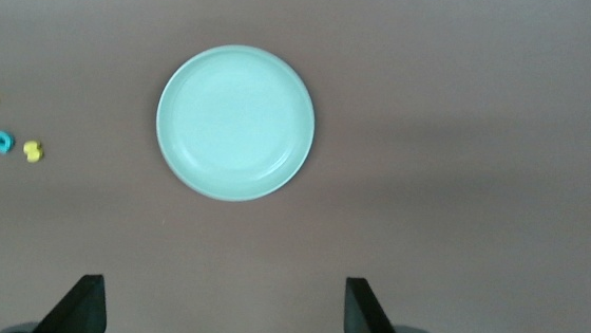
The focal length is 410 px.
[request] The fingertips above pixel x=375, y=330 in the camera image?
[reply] Yes.
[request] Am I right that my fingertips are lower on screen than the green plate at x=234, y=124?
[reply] Yes.
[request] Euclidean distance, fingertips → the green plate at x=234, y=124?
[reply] 380 millimetres.
